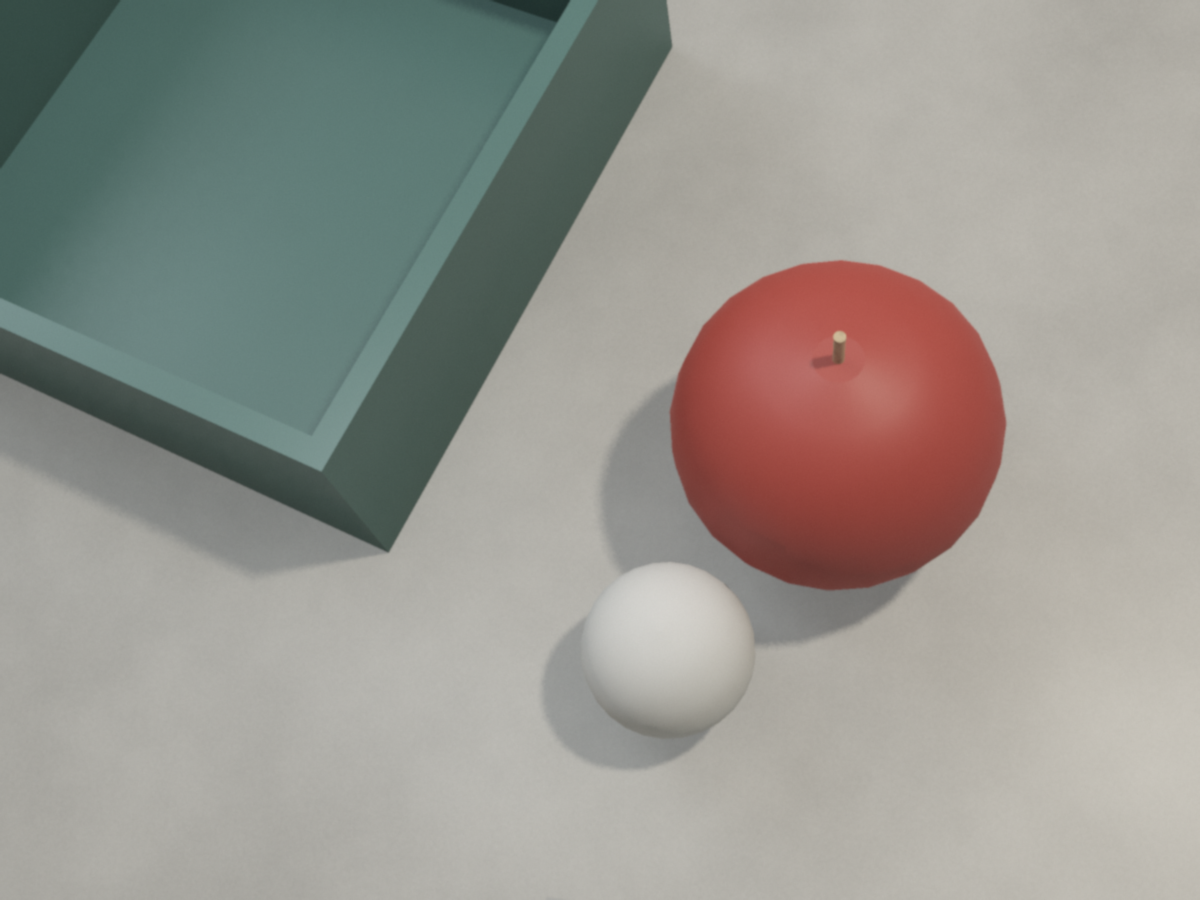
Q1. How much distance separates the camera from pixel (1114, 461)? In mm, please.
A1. 355

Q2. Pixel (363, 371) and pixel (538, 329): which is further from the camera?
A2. pixel (538, 329)

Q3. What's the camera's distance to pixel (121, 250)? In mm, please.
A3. 412

